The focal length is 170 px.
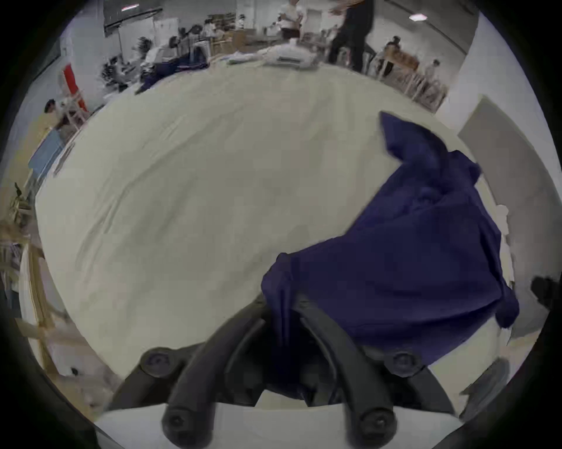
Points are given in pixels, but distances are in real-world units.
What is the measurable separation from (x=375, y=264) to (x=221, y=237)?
0.17 meters

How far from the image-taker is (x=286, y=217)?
0.592 ft

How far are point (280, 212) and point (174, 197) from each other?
0.474 ft

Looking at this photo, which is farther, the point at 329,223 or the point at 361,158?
the point at 361,158

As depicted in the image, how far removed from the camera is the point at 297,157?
21.7cm

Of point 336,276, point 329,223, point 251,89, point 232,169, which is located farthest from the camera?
point 251,89

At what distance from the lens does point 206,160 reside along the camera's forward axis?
0.711ft

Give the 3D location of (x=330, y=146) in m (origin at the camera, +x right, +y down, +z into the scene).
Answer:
(0.076, -0.122, 0.230)

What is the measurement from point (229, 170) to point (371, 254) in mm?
201

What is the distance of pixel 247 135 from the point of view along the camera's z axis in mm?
239

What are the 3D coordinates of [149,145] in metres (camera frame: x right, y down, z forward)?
(-0.277, -0.169, 0.251)

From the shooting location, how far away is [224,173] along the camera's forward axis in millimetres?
205

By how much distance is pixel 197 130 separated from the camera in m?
0.26

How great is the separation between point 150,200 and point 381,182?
13.10 inches

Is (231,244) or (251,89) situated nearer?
(231,244)

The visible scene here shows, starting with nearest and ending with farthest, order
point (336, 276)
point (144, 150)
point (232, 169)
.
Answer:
point (336, 276)
point (232, 169)
point (144, 150)

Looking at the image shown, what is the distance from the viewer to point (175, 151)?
0.758ft

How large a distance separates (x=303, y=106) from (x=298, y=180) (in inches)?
8.35

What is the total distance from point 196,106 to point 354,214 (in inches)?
16.91

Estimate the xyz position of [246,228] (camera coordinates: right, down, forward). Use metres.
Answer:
(-0.037, 0.004, 0.175)

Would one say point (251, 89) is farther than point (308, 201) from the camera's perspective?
Yes

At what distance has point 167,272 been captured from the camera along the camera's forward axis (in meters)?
0.15

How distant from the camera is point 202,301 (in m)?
0.14
